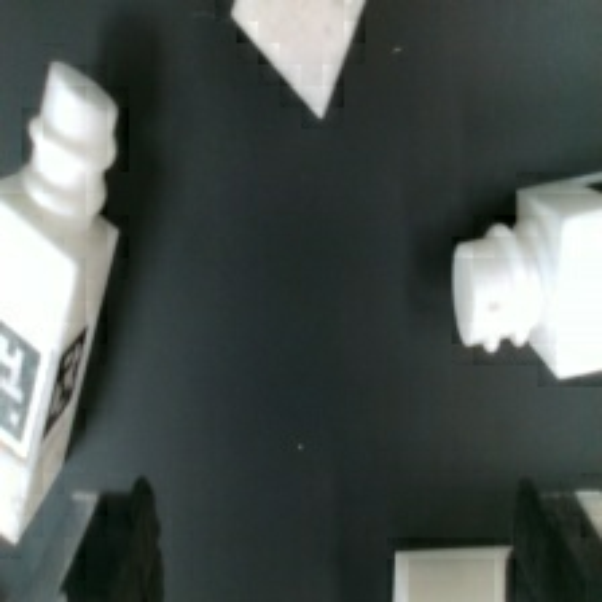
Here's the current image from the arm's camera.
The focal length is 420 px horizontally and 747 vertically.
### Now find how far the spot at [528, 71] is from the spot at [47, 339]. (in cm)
16.8 centimetres

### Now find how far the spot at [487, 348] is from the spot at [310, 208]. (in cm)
6.8 centimetres

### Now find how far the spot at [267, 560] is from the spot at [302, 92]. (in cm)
11.4 centimetres

